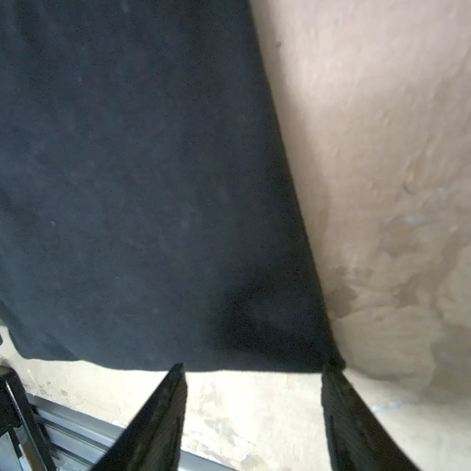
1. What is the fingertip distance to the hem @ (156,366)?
0.073 meters
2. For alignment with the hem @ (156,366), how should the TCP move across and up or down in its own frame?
0.051 meters left, 0.037 meters down
